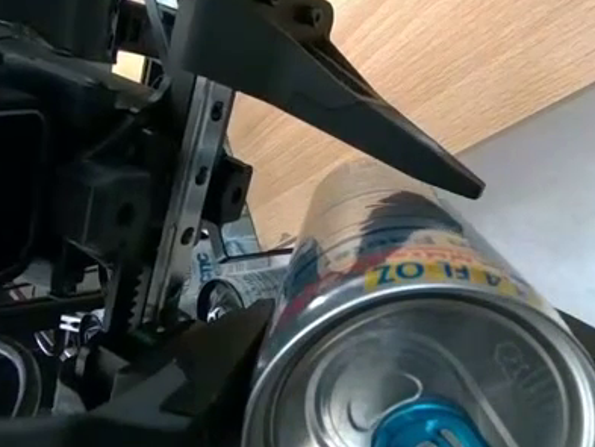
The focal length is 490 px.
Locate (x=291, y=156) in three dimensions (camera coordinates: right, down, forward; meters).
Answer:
(-0.002, -0.040, 0.303)

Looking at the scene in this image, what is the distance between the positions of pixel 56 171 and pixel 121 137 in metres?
0.02

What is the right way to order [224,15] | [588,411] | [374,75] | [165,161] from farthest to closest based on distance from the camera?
[374,75] → [165,161] → [224,15] → [588,411]

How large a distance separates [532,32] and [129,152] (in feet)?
0.55

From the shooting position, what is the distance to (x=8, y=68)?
0.12m

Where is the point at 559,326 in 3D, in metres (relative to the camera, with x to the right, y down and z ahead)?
(0.036, 0.014, 0.062)

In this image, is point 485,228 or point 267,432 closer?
point 267,432

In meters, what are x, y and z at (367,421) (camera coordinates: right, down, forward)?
(0.010, 0.028, 0.068)

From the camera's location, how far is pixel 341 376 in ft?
0.22

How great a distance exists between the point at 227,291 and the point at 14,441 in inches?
12.14

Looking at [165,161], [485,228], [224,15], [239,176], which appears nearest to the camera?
[224,15]

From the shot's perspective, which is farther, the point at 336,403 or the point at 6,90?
the point at 6,90

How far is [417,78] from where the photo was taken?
0.24 m

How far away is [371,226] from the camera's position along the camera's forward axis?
0.308ft

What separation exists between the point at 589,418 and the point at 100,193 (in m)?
0.12

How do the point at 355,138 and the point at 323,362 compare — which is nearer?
the point at 323,362

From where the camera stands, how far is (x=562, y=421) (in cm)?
6.4

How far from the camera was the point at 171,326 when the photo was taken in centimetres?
16.4

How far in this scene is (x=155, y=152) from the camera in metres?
0.14

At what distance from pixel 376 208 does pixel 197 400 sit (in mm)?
59

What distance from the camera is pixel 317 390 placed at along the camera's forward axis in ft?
0.23

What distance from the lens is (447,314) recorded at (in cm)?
6.5
